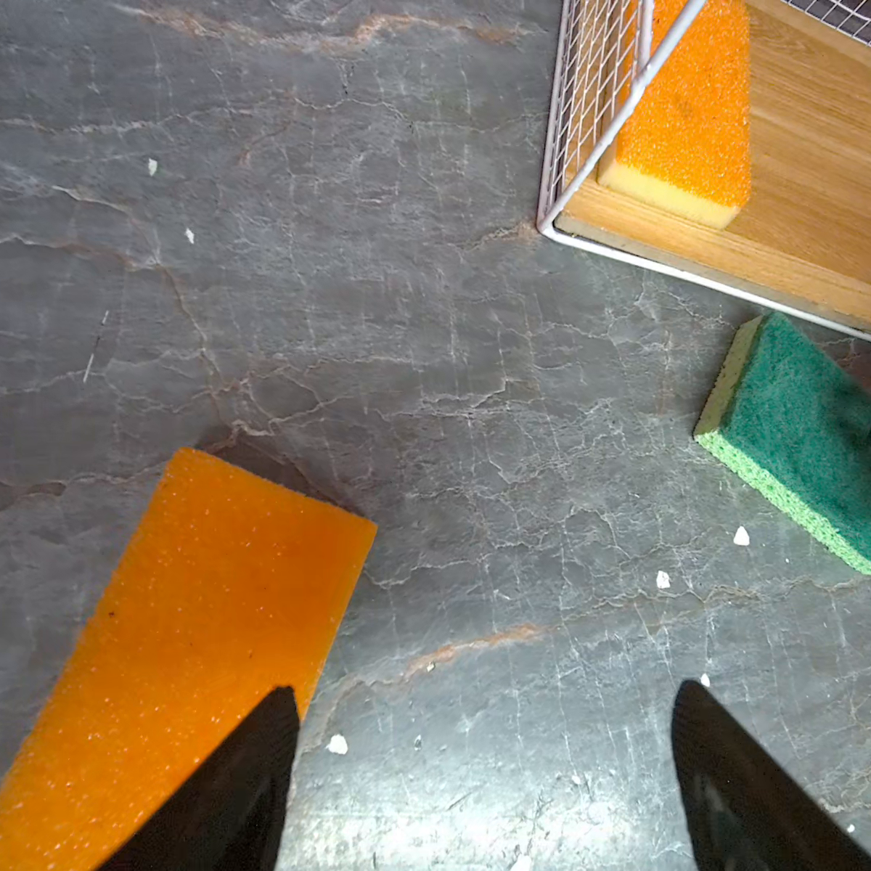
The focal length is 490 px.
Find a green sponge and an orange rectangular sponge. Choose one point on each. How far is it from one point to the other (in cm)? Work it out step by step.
Green sponge: at (787, 419), depth: about 22.9 cm
Orange rectangular sponge: at (221, 609), depth: about 15.0 cm
Gap across the image: about 22.9 cm
Depth gap = 22.9 - 15.0 = 7.9 cm
Distance = sqrt(gap across the image^2 + depth gap^2) = sqrt(22.9^2 + 7.9^2) = 24.2 cm
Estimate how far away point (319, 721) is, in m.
0.170
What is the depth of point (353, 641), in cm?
17.8
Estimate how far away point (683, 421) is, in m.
0.237
